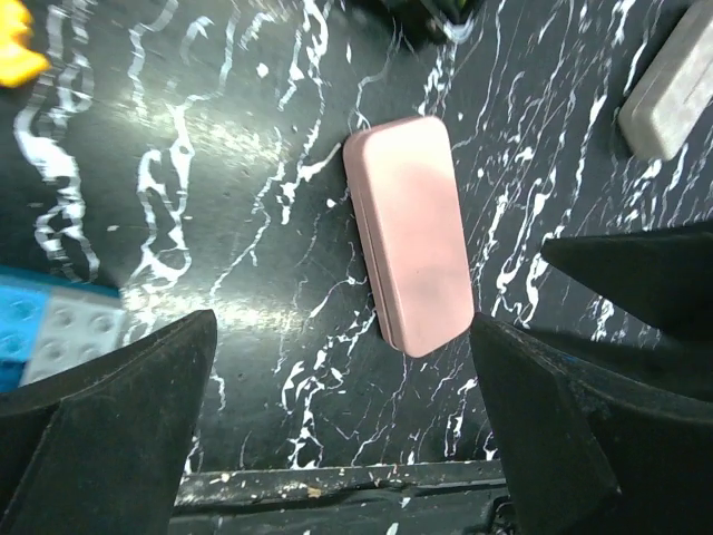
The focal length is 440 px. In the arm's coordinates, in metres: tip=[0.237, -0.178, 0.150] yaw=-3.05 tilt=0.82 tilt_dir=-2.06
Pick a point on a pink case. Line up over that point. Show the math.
Pink case: pixel (397, 162)
Going straight down, the gripper lands at: (228, 257)
Offset right in the picture ≈ 0.100 m
Offset up in the picture ≈ 0.058 m
Picture right, in the arm's axes = (cos(yaw), sin(yaw)) = (cos(-3.05), sin(-3.05)) = (-0.996, -0.091)
Picture up, in the arm's axes = (-sin(yaw), cos(yaw)) = (0.091, -0.996)
Move = offset right × picture right + offset up × picture up = 0.100 × (-0.996, -0.091) + 0.058 × (0.091, -0.996) = (-0.094, -0.067) m
Target = tip + move = (0.237, -0.178) + (-0.094, -0.067) = (0.143, -0.245) m
Length of the move = √((-0.094)² + (-0.067)²) = 0.115 m
Lined up to begin with (within 0.02 m)? 0.115 ≥ 0.02, so no
